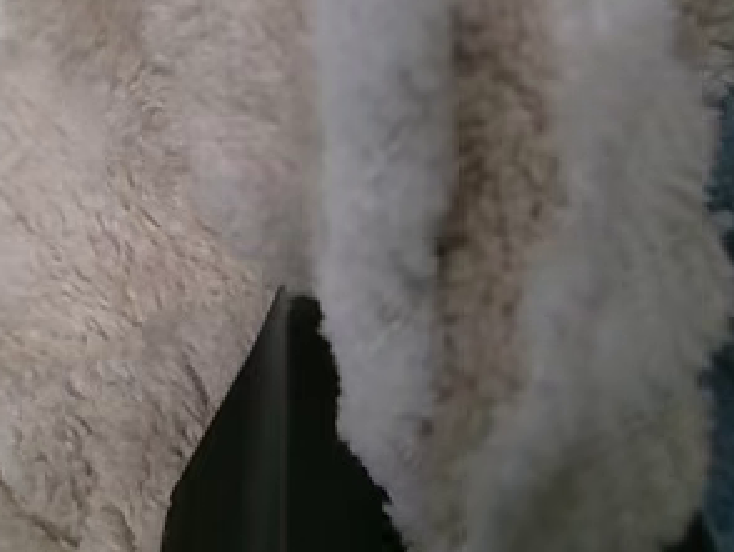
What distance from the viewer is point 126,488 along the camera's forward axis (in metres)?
0.094

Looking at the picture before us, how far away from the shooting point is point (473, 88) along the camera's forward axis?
0.058 meters

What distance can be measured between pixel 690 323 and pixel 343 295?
20 mm

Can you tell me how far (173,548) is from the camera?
63mm

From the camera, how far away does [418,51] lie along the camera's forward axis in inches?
2.26

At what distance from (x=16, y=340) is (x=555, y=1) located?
2.71 inches

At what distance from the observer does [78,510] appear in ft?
0.319

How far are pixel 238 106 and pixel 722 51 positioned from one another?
38 millimetres

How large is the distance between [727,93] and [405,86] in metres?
0.032

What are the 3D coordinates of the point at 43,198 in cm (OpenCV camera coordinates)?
(-3.4, -0.8, 10.1)

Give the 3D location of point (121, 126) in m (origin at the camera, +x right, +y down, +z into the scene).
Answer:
(-0.024, -0.015, 0.095)

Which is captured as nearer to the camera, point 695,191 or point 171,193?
point 695,191

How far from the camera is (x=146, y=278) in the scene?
0.309ft

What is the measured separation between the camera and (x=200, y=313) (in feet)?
0.299

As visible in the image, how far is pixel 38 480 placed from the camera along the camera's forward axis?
10.0cm

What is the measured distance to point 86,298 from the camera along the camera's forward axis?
0.319 feet

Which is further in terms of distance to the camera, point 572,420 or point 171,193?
point 171,193

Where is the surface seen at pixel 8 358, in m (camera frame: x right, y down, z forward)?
(-0.037, 0.009, 0.102)

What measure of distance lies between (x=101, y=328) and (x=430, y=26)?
53mm

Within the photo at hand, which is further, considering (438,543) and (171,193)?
(171,193)
